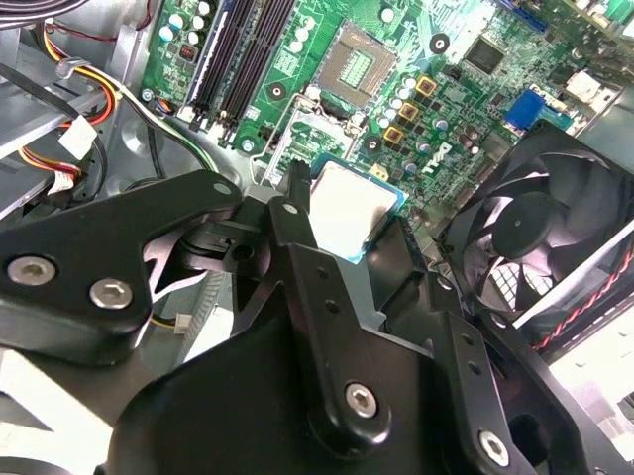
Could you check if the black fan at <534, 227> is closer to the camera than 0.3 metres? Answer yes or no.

Yes

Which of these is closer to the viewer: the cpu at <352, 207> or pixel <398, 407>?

That's pixel <398, 407>.

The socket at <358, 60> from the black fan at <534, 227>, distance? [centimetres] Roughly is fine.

14 centimetres

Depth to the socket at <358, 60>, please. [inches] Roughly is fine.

I'd say 10 inches.

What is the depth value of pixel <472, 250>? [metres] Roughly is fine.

About 0.23 metres.

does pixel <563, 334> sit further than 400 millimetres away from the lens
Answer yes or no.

No

